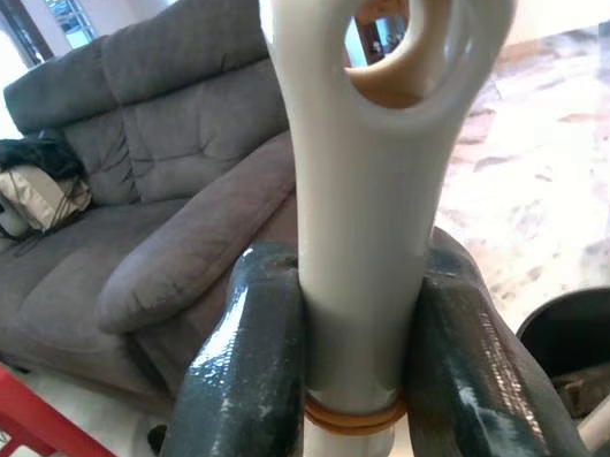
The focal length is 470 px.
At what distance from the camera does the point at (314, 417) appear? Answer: Around 0.087 metres.
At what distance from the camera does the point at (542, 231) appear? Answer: Around 1.363 metres.
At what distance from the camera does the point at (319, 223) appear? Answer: Around 0.068 metres.
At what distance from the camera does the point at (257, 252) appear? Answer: Around 0.100 metres.
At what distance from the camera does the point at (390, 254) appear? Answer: Around 0.067 metres.
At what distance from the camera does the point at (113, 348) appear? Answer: Around 0.956 metres.
